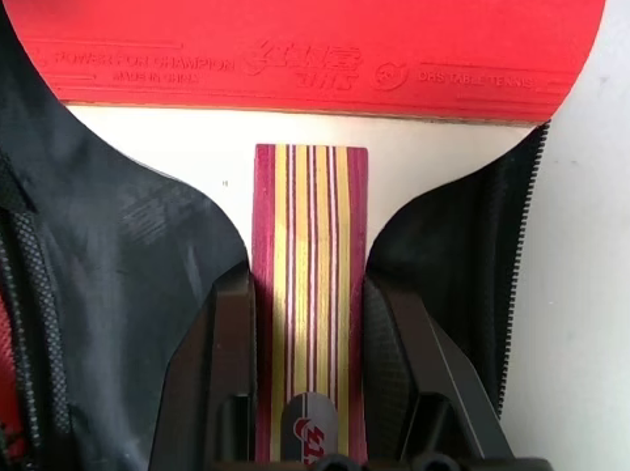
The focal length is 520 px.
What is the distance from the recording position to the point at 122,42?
0.118m

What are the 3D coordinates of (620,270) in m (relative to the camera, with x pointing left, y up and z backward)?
(-0.090, -0.010, -0.156)

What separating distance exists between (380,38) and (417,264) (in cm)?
6.3

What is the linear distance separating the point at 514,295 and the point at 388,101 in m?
0.071

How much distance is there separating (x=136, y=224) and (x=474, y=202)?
98 mm

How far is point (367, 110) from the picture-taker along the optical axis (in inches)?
5.00

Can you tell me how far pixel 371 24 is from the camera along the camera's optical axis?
0.122 metres

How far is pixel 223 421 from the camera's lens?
0.080m

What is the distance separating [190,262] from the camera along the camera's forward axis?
14.7cm

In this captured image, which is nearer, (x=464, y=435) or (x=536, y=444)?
(x=464, y=435)

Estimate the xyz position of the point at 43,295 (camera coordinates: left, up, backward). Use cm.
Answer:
(7.7, -1.7, -14.3)

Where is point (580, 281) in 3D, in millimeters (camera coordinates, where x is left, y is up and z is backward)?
(-79, -14, -156)

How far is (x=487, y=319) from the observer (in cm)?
15.3

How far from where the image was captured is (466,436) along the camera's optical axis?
8.3 centimetres

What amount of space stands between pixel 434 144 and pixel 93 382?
11.5 cm

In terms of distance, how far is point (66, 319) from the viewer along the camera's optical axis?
0.145 meters

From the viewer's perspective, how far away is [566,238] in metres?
0.156

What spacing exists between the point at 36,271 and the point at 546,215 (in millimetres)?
150

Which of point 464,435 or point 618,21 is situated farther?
point 618,21

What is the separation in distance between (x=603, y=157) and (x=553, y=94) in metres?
0.038
